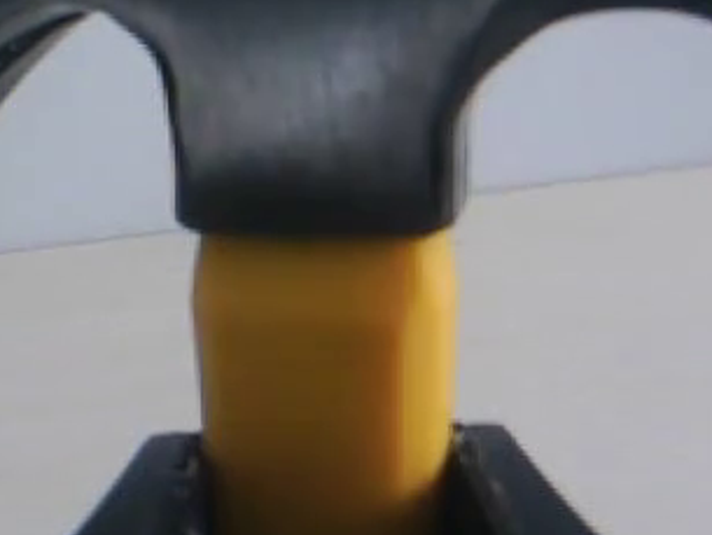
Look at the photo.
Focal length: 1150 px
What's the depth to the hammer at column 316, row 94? 0.091 m
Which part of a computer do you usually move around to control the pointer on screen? The mouse
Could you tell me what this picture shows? A close-up, slightly blurry view of an object with a black, curving top and a yellow lower part, between dark gripper fingers in front of a plain pale background.
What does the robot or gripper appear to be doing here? It seems to be gripping or about to grip the yellow part of an object.
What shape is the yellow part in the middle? A straight, upright block-like column
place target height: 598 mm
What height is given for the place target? 598 mm
